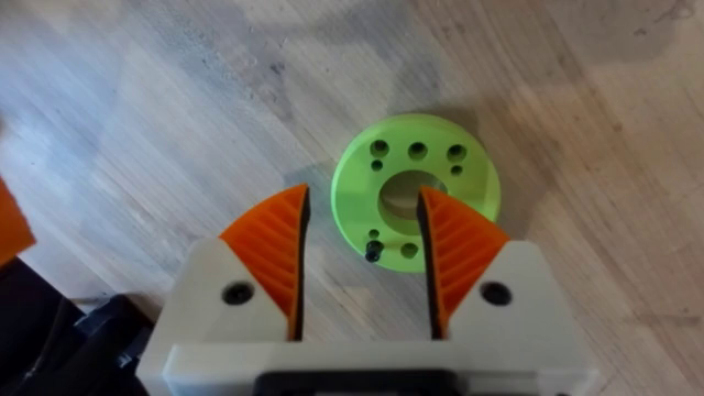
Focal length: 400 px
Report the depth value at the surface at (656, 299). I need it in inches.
Approximately 9.6 in.

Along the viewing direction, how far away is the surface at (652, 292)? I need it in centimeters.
Approximately 24.2 cm.

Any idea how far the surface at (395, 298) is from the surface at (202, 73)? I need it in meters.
Approximately 0.182 m.

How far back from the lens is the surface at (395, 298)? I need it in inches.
Approximately 10.5 in.

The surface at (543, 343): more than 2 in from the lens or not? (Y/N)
Y.

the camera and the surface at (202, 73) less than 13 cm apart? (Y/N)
N.

